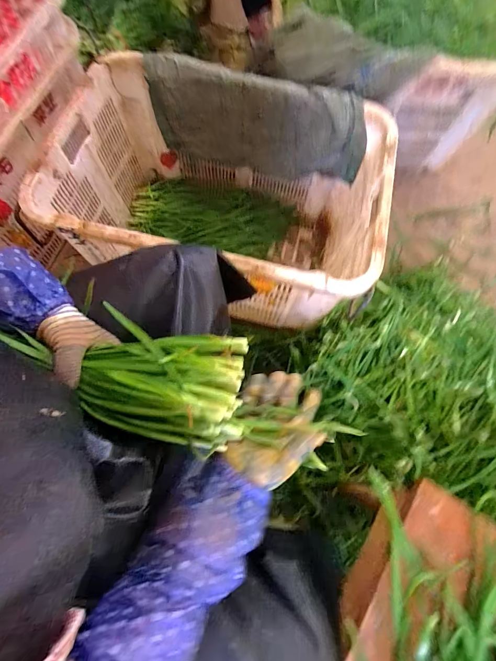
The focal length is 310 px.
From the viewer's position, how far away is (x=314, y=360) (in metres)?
0.65

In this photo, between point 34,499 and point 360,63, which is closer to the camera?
point 34,499

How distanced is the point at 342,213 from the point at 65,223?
2.200ft

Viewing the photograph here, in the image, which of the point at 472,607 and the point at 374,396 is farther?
the point at 374,396

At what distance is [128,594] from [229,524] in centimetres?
10.2

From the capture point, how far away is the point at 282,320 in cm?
78.2

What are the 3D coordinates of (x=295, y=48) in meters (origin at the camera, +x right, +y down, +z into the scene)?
(0.111, -0.652, 0.720)

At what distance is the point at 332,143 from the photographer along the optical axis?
718 mm

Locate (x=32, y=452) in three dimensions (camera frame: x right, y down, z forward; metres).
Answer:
(-0.148, 0.084, 0.215)

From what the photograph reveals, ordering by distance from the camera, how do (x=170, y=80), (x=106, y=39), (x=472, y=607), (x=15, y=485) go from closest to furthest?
(x=15, y=485), (x=472, y=607), (x=170, y=80), (x=106, y=39)

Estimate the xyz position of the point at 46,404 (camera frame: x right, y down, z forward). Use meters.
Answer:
(-0.165, 0.060, 0.254)

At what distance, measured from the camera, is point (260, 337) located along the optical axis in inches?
33.47

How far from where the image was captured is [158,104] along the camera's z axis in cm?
75.3

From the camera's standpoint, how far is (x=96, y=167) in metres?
0.72

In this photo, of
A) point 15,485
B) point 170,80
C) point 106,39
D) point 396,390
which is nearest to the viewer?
point 15,485

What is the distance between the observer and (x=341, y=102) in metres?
0.65

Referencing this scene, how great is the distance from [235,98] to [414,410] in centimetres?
77.4

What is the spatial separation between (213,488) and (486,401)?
1.963 ft

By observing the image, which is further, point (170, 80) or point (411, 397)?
point (170, 80)

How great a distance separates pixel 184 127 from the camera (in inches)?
31.15

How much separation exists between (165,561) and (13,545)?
0.479 ft

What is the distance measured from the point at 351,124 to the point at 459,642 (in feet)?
2.79

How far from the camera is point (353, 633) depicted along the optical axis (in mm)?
343
